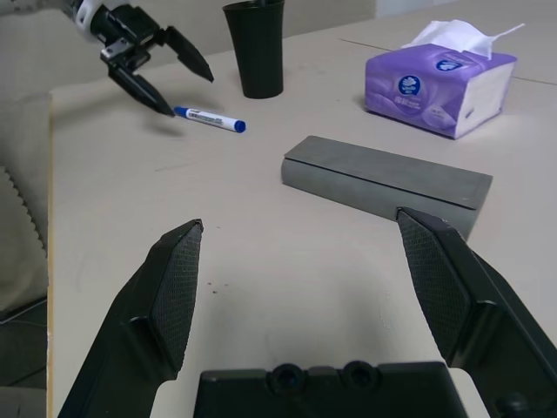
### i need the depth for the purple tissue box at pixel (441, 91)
Approximately 32.9 cm

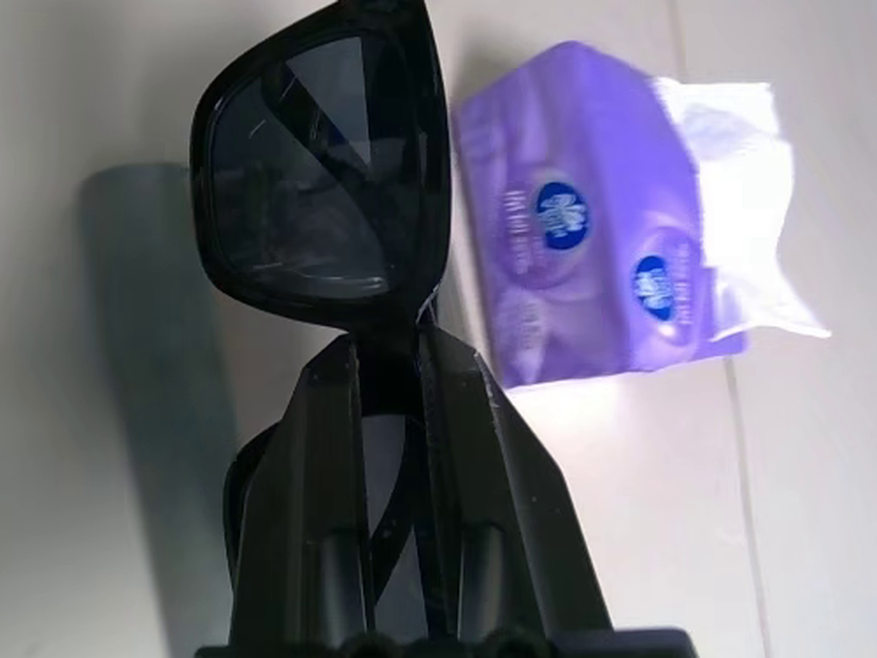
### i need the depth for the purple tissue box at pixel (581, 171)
Approximately 24.0 cm

